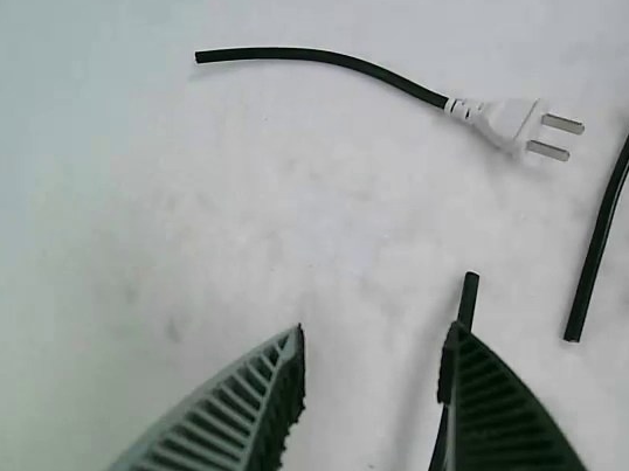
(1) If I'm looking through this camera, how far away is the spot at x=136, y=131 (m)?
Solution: 0.268 m.
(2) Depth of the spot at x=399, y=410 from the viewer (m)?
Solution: 0.182 m.
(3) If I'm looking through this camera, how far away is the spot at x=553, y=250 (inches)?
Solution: 7.5 in.
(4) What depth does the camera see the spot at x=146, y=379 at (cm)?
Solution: 21.1 cm.
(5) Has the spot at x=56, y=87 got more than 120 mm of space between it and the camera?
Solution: Yep.
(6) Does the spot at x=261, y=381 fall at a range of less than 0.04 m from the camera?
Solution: Nope.
